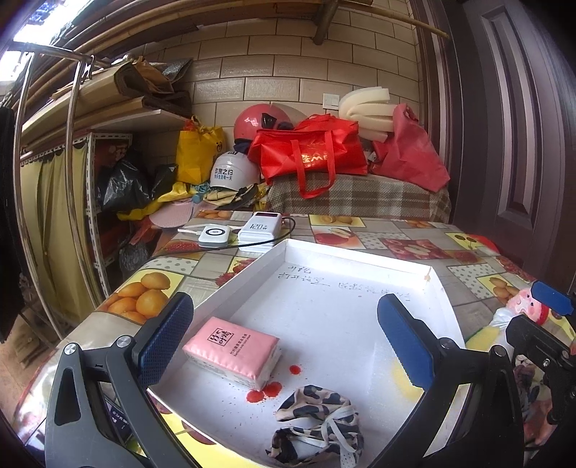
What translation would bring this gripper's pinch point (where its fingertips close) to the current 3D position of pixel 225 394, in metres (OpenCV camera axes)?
(-0.048, 0.094, 0.011)

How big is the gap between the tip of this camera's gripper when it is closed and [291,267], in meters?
0.225

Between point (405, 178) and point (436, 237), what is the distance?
0.297 m

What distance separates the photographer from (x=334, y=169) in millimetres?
683

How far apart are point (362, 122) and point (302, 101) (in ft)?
1.186

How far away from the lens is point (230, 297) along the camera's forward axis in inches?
9.39

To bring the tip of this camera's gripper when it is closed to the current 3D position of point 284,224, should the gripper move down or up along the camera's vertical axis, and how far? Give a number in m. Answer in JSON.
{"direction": "up", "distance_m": 0.062}

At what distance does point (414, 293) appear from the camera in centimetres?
28.9

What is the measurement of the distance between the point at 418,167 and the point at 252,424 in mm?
854

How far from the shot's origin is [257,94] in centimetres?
93.3

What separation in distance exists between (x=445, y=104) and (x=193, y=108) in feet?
4.043

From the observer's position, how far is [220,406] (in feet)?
0.425

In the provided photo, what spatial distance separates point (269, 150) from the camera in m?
0.711

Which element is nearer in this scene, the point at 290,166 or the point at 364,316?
the point at 364,316

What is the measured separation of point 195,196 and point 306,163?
0.412 m

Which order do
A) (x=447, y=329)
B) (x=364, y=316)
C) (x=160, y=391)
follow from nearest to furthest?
(x=160, y=391) → (x=447, y=329) → (x=364, y=316)

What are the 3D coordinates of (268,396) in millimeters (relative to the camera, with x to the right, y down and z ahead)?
(-14, 129, 144)

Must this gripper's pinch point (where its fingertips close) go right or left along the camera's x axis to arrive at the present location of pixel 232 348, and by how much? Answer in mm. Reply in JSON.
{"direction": "left", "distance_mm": 42}

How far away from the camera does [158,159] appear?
3.251 ft

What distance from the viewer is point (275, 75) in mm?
898

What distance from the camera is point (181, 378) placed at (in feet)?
0.484

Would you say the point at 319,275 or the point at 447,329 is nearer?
the point at 447,329

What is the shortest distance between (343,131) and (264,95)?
51.1cm

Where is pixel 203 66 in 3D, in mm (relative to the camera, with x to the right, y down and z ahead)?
(-433, -896, 863)

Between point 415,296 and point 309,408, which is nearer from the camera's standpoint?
point 309,408

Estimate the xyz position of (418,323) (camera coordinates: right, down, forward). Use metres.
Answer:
(0.056, 0.037, 0.076)

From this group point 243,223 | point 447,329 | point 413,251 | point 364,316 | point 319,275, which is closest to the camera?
point 447,329
